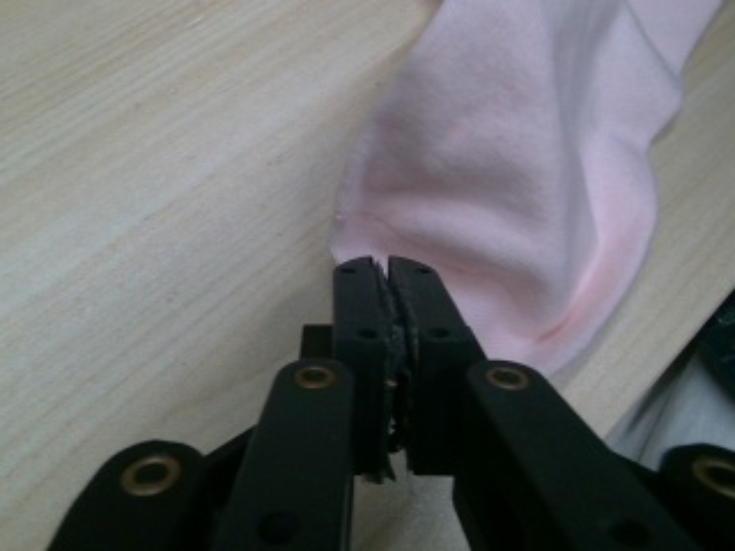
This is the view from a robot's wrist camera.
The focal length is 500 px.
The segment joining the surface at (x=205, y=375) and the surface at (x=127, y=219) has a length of 4.2 cm.
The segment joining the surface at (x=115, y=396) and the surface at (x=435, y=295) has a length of 6.9 cm.
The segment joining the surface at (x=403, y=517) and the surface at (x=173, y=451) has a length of 5.9 cm.
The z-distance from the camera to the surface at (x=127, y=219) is 11.3 cm.
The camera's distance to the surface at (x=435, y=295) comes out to 8.8 cm.
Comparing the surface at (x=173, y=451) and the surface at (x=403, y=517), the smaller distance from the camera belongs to the surface at (x=173, y=451).
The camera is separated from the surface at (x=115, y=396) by 10.1 cm.
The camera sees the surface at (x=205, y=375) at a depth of 10.5 cm.
